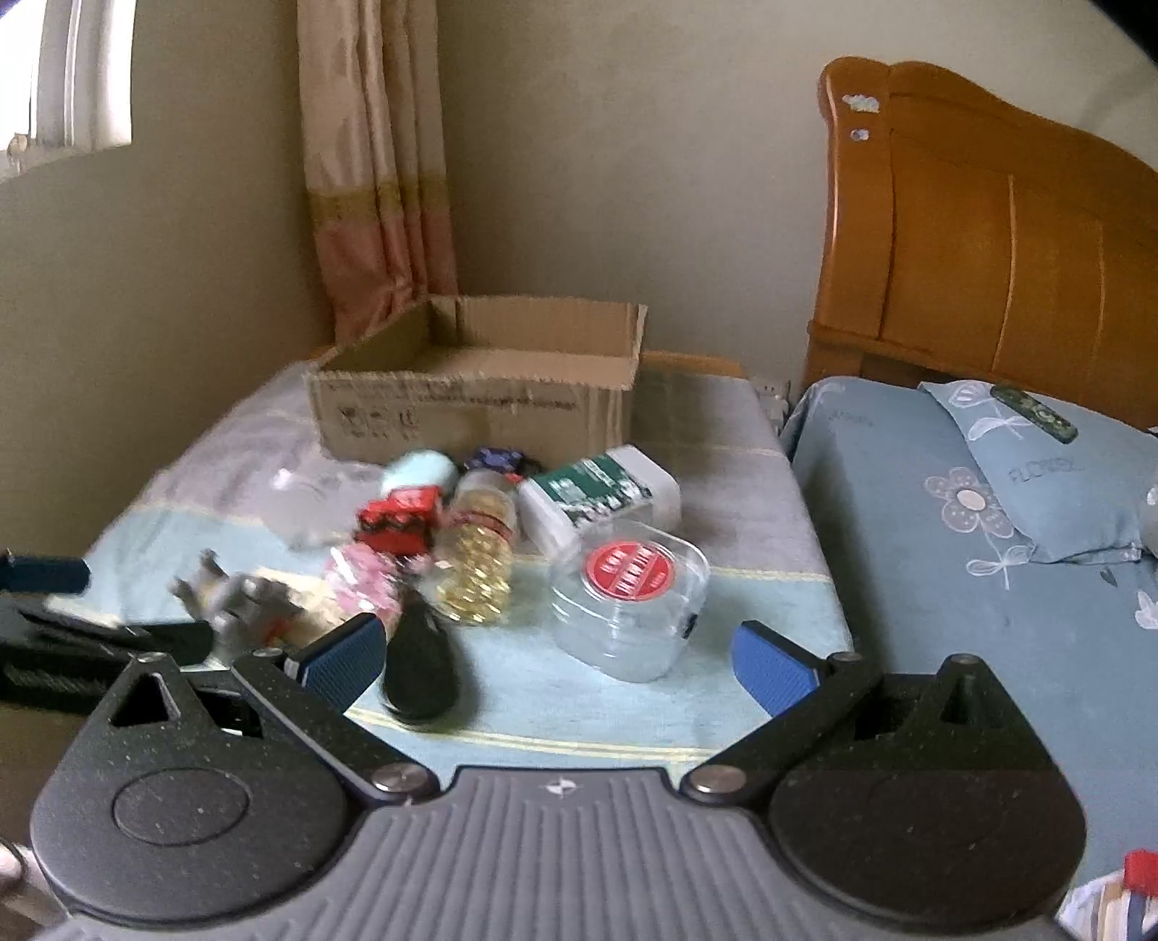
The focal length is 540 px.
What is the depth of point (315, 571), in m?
0.32
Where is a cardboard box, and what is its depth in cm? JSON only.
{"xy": [432, 357], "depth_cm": 57.5}
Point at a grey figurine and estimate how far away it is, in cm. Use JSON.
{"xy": [247, 609], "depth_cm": 24.6}
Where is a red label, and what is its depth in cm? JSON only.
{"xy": [624, 570], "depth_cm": 26.9}
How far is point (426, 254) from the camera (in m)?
0.87
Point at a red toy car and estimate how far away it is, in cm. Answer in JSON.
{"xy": [399, 524], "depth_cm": 31.4}
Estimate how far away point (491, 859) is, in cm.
4.4
